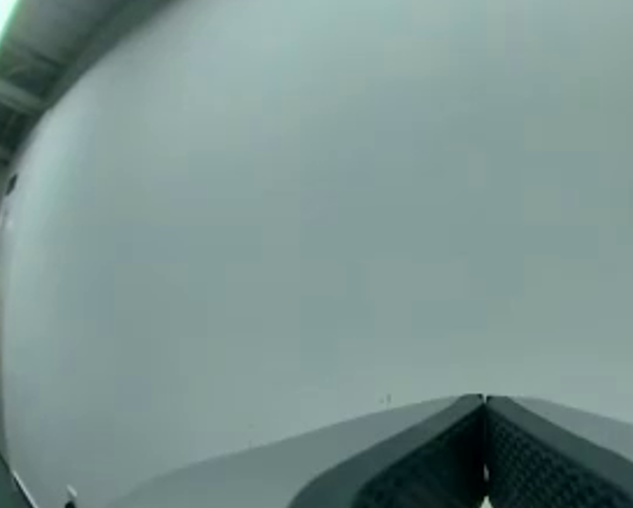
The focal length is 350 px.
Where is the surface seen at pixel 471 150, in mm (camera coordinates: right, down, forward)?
(188, -134, 408)

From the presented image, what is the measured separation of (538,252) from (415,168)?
0.663ft

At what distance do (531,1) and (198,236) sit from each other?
71.4 centimetres

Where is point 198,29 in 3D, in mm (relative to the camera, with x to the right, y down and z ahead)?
(-396, -634, 1010)

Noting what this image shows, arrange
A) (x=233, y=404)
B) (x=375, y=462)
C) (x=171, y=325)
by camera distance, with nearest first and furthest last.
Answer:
(x=375, y=462) → (x=233, y=404) → (x=171, y=325)

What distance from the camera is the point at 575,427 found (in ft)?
0.202

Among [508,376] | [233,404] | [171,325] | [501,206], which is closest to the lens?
[508,376]

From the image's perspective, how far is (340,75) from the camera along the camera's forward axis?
58.4cm

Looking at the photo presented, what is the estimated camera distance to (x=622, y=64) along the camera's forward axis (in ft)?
0.950

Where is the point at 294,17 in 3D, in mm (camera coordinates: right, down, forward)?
(-86, -504, 723)

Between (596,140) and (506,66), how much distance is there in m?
0.174

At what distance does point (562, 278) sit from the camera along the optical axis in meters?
0.313

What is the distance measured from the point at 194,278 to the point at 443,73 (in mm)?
566

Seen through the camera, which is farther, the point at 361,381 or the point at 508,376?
the point at 361,381

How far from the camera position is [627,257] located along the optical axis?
0.881 ft

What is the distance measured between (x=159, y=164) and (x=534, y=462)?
3.240 feet

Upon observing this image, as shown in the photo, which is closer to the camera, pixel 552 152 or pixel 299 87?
pixel 552 152

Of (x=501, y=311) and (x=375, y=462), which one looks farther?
(x=501, y=311)

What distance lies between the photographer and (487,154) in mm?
392

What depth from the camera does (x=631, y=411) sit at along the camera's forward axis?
244mm

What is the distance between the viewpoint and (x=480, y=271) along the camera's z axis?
375mm

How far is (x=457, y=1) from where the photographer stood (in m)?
0.470

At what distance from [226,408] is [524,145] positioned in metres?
0.607
